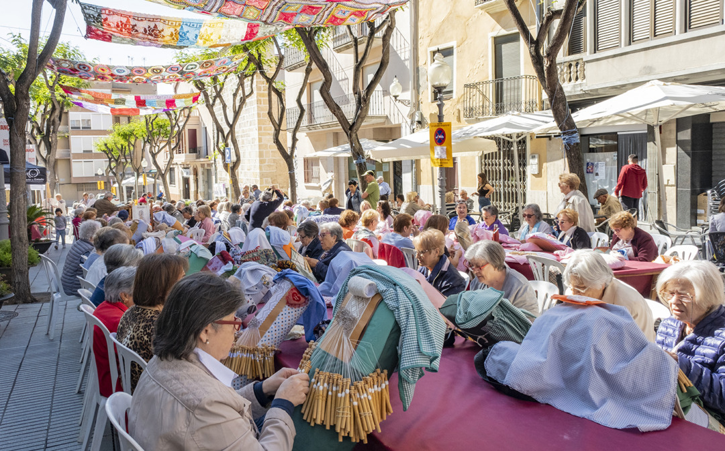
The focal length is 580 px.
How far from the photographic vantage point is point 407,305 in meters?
2.19

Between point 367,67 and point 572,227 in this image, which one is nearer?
point 572,227

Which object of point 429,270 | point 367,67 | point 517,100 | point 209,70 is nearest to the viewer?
point 429,270

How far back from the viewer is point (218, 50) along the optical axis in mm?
22047

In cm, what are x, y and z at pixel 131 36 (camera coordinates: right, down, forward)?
(-352, -288, 888)

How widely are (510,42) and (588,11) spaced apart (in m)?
2.87

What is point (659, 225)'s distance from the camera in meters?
8.38

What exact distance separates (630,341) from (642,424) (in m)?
0.33

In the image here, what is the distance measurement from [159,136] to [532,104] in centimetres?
3316

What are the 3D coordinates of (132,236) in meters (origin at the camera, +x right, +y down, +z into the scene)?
(-3.54, 0.18, 8.95)

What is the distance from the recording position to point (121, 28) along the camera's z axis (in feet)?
28.2

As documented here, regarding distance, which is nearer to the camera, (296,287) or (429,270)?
(296,287)

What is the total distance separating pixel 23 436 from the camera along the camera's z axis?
4.14m

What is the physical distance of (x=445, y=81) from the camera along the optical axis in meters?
9.60

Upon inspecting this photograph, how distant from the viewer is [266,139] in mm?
33656

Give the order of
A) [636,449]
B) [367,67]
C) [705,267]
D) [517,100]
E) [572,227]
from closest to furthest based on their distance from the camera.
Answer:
[636,449], [705,267], [572,227], [517,100], [367,67]

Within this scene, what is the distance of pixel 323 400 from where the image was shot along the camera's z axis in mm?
2162

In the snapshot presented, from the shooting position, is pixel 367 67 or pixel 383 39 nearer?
pixel 383 39

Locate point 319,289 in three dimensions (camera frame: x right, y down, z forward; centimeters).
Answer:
(-33, 48, 441)

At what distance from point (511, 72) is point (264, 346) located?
16863 millimetres

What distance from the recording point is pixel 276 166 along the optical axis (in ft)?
112

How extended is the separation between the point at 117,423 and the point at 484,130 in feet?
34.7

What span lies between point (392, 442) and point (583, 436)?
72 cm
